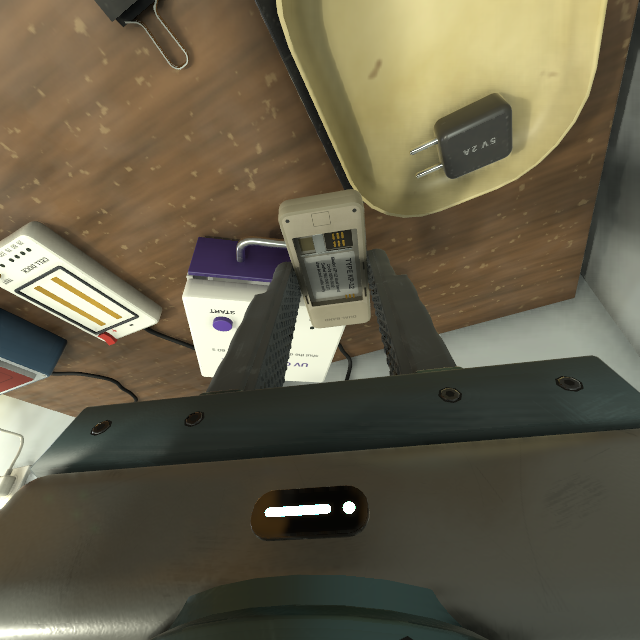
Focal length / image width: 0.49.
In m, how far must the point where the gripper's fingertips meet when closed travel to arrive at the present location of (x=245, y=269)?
0.120

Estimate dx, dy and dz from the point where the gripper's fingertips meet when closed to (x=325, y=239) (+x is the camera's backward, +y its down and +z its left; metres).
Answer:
(0.025, -0.015, 0.005)

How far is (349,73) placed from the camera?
0.652 ft

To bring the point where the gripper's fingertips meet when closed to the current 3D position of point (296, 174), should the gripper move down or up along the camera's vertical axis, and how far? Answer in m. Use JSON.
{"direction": "up", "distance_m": 0.091}

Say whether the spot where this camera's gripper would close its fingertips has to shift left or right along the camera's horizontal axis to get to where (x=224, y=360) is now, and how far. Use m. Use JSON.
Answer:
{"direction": "left", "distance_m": 0.042}

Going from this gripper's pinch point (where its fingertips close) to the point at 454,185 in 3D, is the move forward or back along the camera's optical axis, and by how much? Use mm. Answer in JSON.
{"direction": "forward", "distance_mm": 47}

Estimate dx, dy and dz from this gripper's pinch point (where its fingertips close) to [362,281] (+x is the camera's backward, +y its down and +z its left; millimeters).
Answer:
(2, 5, -19)

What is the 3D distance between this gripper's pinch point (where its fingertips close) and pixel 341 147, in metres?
0.087

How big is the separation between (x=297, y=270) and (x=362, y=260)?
0.039 m

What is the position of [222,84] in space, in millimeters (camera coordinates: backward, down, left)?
(-219, -158, 65)

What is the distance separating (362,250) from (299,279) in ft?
0.140

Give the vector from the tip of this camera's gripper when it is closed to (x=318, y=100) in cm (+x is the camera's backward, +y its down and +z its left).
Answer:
(1.4, -10.0, 0.9)

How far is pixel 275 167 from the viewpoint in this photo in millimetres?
265

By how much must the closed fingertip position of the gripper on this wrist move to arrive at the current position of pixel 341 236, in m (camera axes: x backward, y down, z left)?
(0.027, -0.017, -0.004)

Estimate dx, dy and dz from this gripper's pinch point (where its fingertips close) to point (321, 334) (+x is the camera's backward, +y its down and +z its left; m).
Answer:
(-0.121, 0.044, 0.006)

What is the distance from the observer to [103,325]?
392mm

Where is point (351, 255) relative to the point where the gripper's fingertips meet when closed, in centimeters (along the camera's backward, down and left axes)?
(1.5, -0.9, -1.1)

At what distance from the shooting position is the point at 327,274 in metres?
0.203

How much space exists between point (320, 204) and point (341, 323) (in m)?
0.100

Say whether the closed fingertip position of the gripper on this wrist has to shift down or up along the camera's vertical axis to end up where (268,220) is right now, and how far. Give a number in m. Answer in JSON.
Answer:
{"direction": "up", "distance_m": 0.064}
